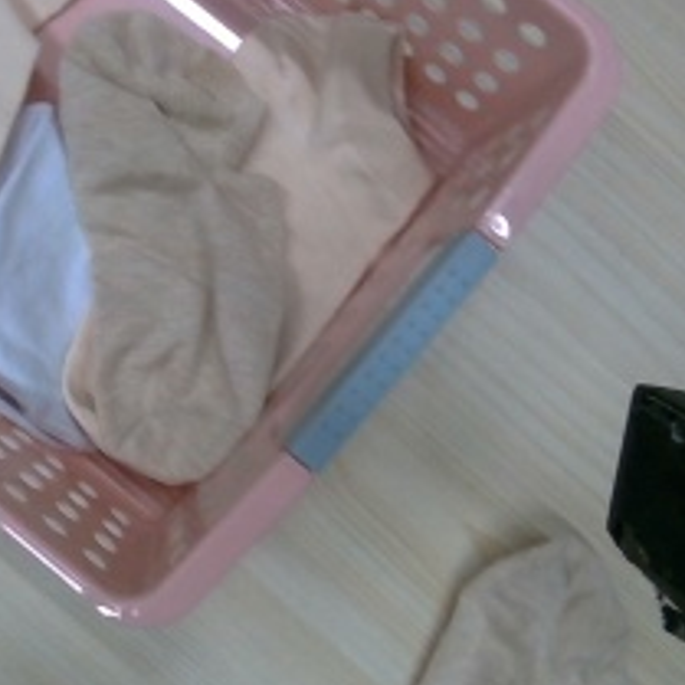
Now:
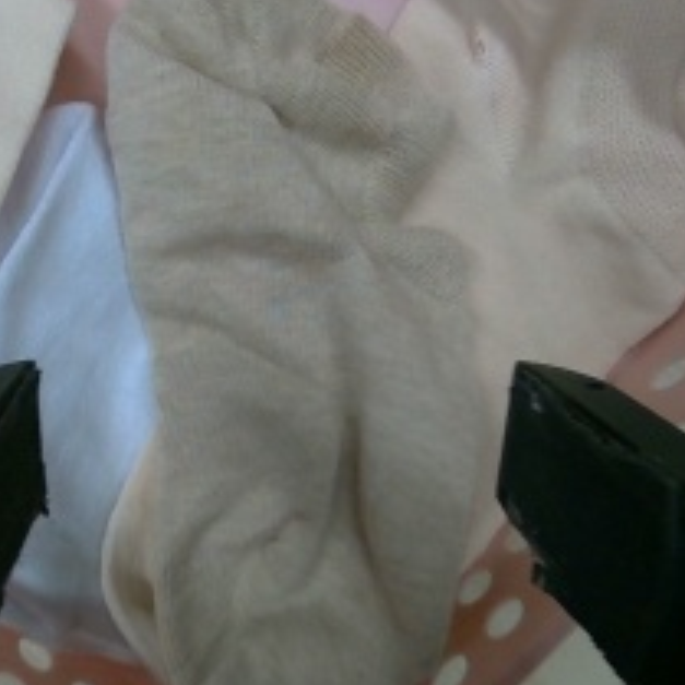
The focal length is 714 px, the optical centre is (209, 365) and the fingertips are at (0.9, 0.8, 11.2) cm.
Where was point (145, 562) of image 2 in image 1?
[89, 379]
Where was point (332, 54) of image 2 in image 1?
[193, 72]
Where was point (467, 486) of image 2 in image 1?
[277, 320]
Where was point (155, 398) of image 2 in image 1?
[93, 278]
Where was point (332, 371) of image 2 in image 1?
[199, 259]
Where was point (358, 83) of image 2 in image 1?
[209, 89]
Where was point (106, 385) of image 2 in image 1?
[63, 272]
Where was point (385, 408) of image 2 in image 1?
[226, 274]
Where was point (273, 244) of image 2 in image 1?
[158, 181]
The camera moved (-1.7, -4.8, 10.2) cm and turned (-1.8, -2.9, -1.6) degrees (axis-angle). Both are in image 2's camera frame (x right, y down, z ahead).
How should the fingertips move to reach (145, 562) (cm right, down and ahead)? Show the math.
Match in image 1: (89, 379)
Lens distortion: small
With the camera's turn undone = (89, 379) rotated by (1.8, 2.9, 1.6) degrees = (126, 354)
Shift in y = 354 - 562 = -208 px
Pixels from centre = 354 - 365 = -11 px
Depth = (focal length * move down - pixels from centre * move ahead) / shift = (714 * (-4.8) - (-11) * 10.2) / (-208) = (-3427.2 - (-112.2)) / (-208) = -3315 / (-208) = 15.9 cm
Right of the camera = (x - centre x) * depth / focal length = (145 - 209) * 15.9 / 714 = -1.4 cm
Down from the camera = (y - centre y) * depth / focal length = (562 - 365) * 15.9 / 714 = 4.4 cm
From the fingertips = (right, down, depth) - fingertips = (-1.4, 4.4, 15.9) - (0.9, 0.8, 11.2) = (-2.3, 3.6, 4.7) cm
Between the fingers? no
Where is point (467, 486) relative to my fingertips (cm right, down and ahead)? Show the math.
Match in image 1: (277, 320)
Lens distortion: small
With the camera's turn undone = (277, 320) rotated by (1.8, 2.9, 1.6) degrees = (315, 300)
Shift in y = 300 - 486 = -186 px
Pixels from centre = 300 - 365 = -65 px
Depth = (focal length * move down - pixels from centre * move ahead) / shift = (714 * (-4.8) - (-65) * 10.2) / (-186) = (-3427.2 - (-663)) / (-186) = -2764.2 / (-186) = 14.9 cm
Right of the camera = (x - centre x) * depth / focal length = (467 - 209) * 14.9 / 714 = 5.4 cm
Down from the camera = (y - centre y) * depth / focal length = (486 - 365) * 14.9 / 714 = 2.5 cm
From the fingertips = (right, down, depth) - fingertips = (5.4, 2.5, 14.9) - (0.9, 0.8, 11.2) = (4.5, 1.7, 3.7) cm
Between the fingers? no
